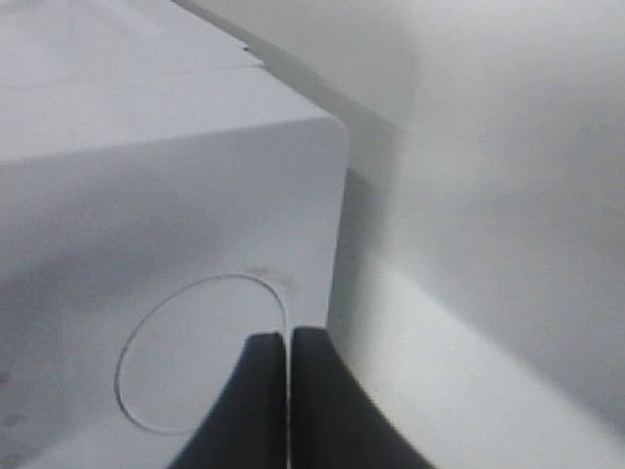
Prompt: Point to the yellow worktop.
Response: yellow worktop not visible

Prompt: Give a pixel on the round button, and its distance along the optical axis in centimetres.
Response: (189, 360), 13.2cm

